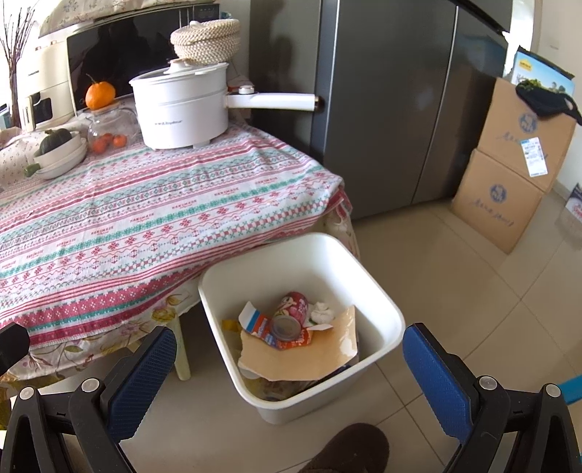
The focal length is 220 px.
Quick check: how far is the point at (x=167, y=76) from the point at (x=208, y=406)?
A. 93.7cm
B. 135.3cm
C. 44.9cm
D. 64.9cm
Answer: D.
Work out how far the point at (x=426, y=237) is from the point at (x=287, y=133).
A. 60.2cm
B. 39.7cm
Answer: A.
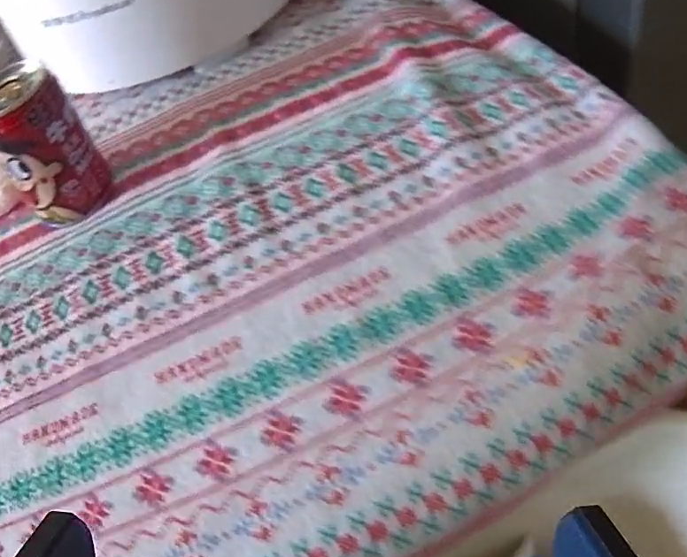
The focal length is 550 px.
Quick check: how far is the point at (x=519, y=498) from the point at (x=357, y=309)?
A. 10.0cm
B. 5.6cm
Answer: A.
Work out how far the point at (x=333, y=203) is from the point at (x=586, y=115).
A. 29.3cm
B. 14.4cm
Answer: B.
